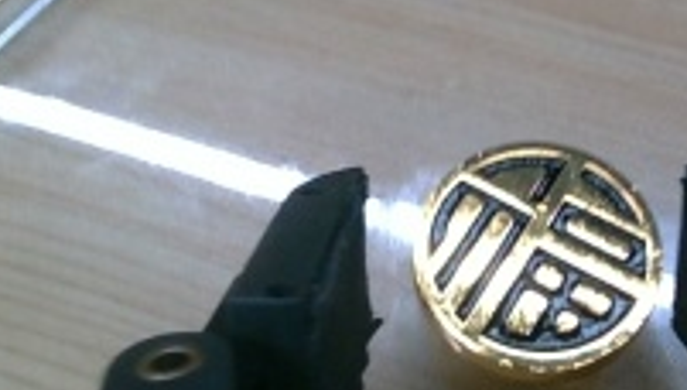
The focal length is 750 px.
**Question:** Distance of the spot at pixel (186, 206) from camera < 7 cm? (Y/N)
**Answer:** N.

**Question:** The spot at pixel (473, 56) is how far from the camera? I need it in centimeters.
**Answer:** 14.7 cm.

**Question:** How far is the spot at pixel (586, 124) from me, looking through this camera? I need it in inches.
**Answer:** 5.3 in.

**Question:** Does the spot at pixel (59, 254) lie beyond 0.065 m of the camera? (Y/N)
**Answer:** Y.

